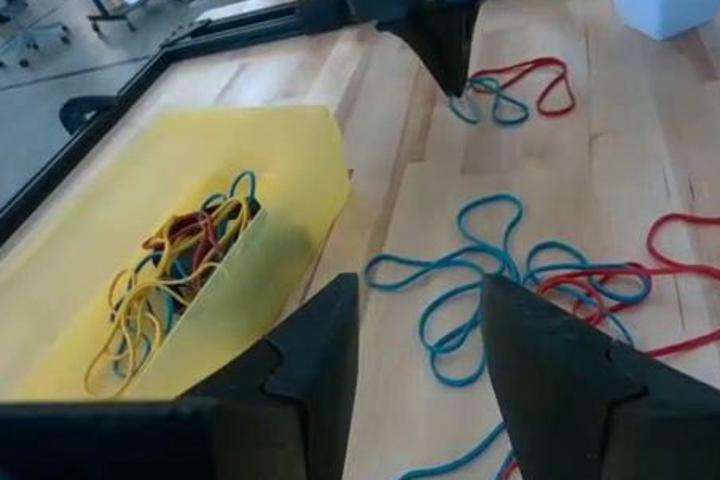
> Viewed in portrait after an anticlockwise quarter-turn, does the translucent yellow bin seen at column 10, row 346 lie toward the top or bottom? Return JSON.
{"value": "bottom"}
> Measuring sideways from the translucent yellow bin seen at column 10, row 346, which edge of the frame, right or left, could a ruler reach only in the longest distance? Return JSON.
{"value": "right"}
